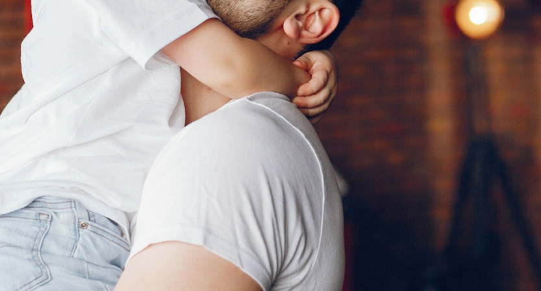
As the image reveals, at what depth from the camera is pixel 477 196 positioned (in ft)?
14.3

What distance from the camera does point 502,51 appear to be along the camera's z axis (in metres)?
4.67

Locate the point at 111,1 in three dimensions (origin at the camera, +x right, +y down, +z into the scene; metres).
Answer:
(-0.21, -0.19, 1.17)

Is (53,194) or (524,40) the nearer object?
(53,194)

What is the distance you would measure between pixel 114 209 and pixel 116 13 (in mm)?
256

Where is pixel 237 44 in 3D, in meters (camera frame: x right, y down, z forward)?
(-0.04, -0.13, 1.21)

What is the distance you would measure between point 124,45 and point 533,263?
11.7ft

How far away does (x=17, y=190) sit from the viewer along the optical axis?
121cm

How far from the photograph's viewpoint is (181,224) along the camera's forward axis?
3.12 ft

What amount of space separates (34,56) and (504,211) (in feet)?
12.4

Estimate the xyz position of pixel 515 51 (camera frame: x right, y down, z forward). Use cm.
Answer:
(124, -48, 462)

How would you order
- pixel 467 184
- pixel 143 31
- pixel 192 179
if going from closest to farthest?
pixel 192 179
pixel 143 31
pixel 467 184

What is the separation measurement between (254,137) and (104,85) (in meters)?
0.27

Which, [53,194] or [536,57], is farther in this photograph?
[536,57]

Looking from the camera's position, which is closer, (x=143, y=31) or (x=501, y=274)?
(x=143, y=31)

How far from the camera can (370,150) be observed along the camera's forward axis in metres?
4.62

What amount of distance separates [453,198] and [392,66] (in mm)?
753

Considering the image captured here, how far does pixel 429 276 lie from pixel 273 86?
9.94 feet

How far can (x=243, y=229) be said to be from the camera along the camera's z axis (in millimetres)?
962

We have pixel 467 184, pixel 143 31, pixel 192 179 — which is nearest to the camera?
pixel 192 179

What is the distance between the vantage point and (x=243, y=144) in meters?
1.02

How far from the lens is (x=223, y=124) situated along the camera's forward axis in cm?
104

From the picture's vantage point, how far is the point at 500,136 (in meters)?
4.73
